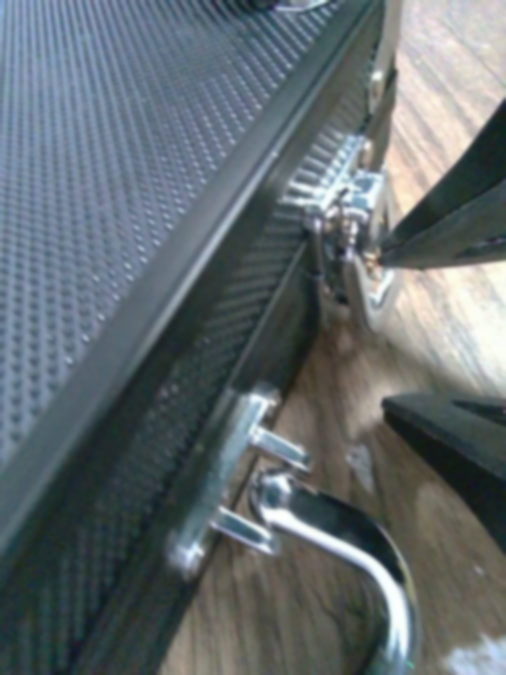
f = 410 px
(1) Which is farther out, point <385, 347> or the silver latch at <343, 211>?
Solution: point <385, 347>
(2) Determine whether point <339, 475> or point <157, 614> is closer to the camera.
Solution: point <157, 614>
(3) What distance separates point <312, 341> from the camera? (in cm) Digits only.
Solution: 11
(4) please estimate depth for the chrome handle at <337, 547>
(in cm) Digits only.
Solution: 7
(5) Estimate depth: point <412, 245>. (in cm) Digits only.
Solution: 8
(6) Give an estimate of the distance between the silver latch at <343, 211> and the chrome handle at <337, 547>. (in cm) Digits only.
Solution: 6
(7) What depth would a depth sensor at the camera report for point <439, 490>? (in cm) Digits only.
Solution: 9
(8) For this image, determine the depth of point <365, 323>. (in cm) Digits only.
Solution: 10
